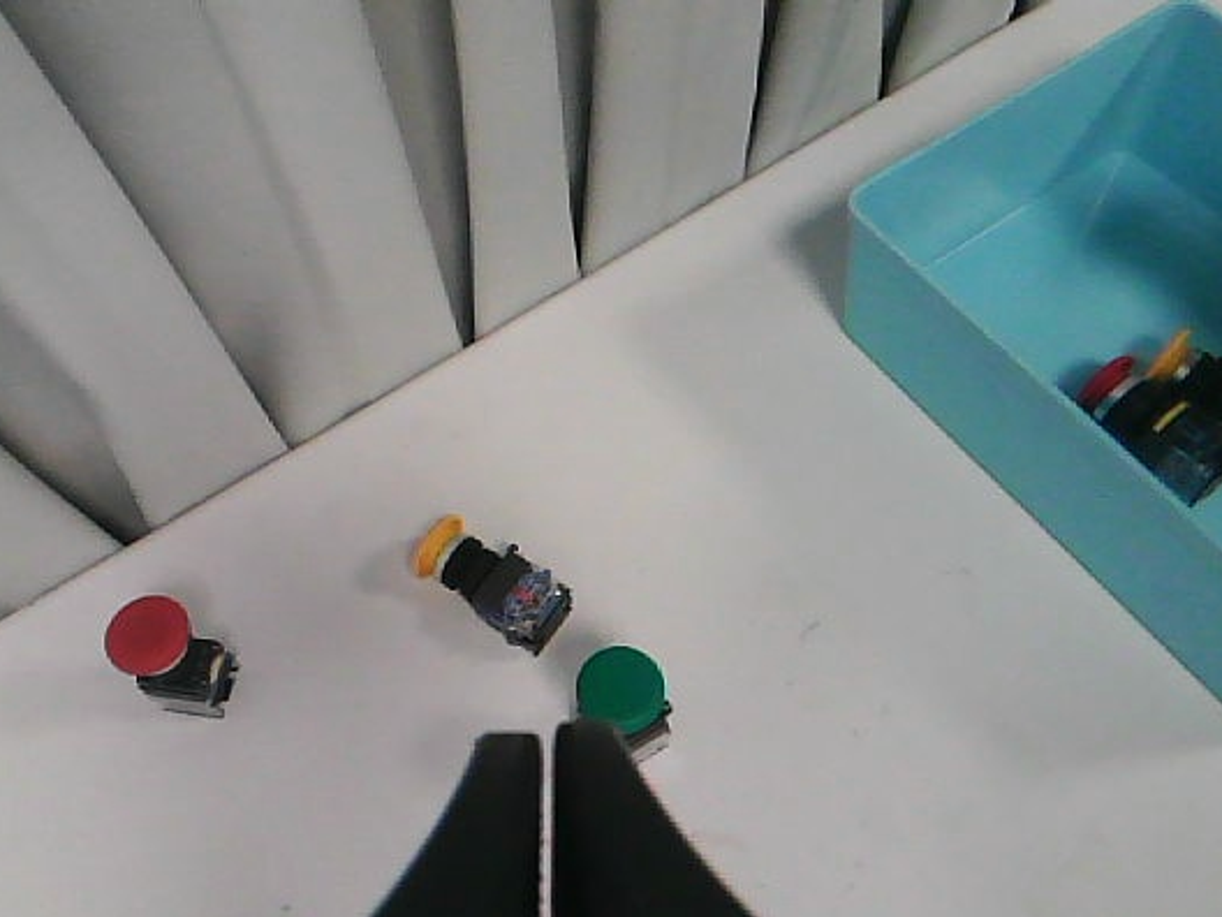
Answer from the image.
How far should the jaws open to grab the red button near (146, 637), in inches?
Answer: 1.5 in
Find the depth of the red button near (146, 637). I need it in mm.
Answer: 518 mm
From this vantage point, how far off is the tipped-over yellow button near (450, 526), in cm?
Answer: 58.0 cm
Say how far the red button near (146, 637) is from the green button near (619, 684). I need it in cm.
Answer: 21.6 cm
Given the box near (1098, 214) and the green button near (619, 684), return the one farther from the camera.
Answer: the box
